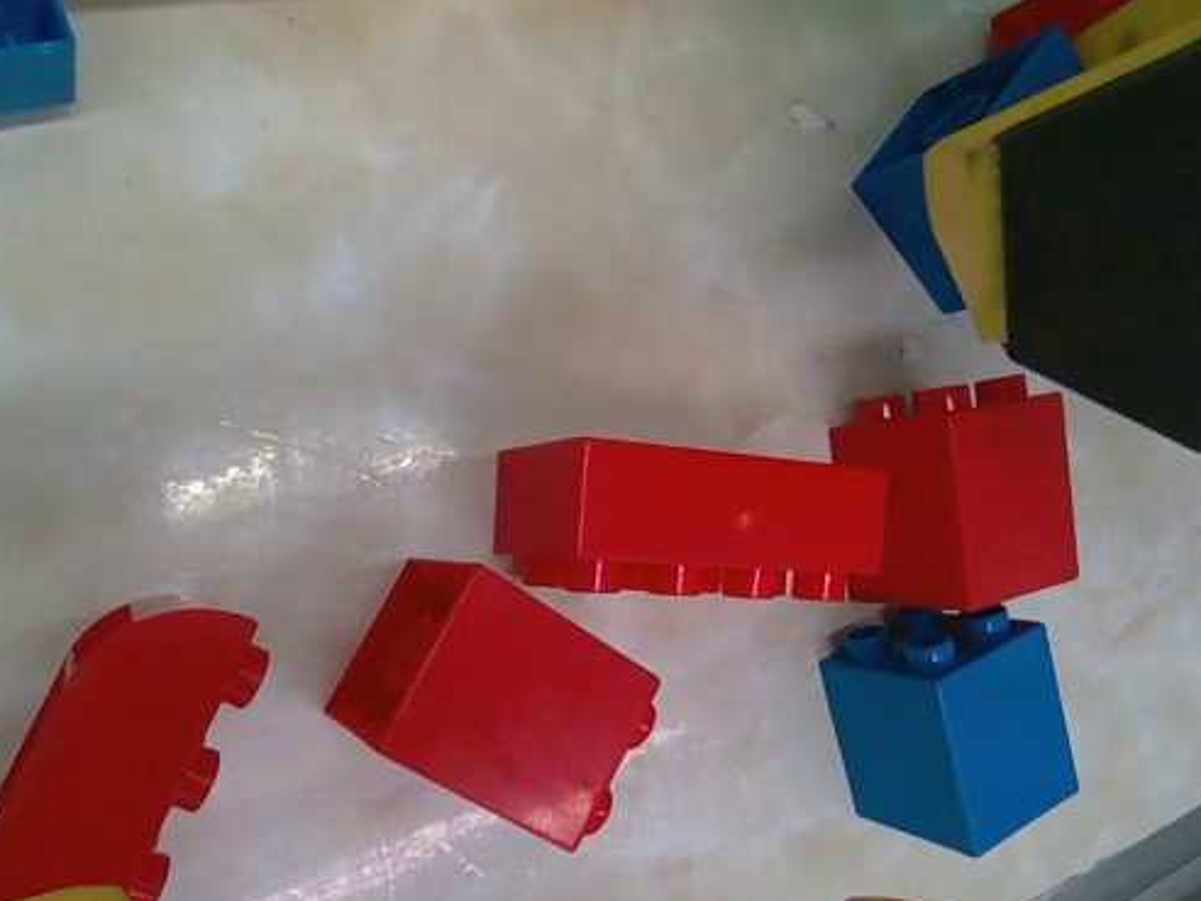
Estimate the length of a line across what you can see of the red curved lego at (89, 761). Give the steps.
Actual size ~ 2.4 cm
Edges: (29, 732), (192, 810)
Apparent size = sqrt((192 - 29)**2 + (810 - 732)**2) = 181 px
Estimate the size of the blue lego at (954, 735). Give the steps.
Actual size ~ 4.9 cm
Edges: (923, 611), (983, 852)
Apparent size = sqrt((983 - 923)**2 + (852 - 611)**2) = 248 px
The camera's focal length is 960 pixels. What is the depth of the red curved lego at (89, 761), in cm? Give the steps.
Depth = focal length * actual size / apparent size = 960 * 2.4 / 181 = 12.7 cm
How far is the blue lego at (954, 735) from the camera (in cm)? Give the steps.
Depth = focal length * actual size / apparent size = 960 * 4.9 / 248 = 19.0 cm
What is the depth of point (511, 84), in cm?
17.4
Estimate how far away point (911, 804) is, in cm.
19.9
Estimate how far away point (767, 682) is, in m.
0.204
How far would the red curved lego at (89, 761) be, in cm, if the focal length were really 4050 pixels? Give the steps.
Depth = focal length * actual size / apparent size = 4050 * 2.4 / 181 = 53.7 cm
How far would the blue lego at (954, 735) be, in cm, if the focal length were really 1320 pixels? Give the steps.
Depth = focal length * actual size / apparent size = 1320 * 4.9 / 248 = 26.1 cm
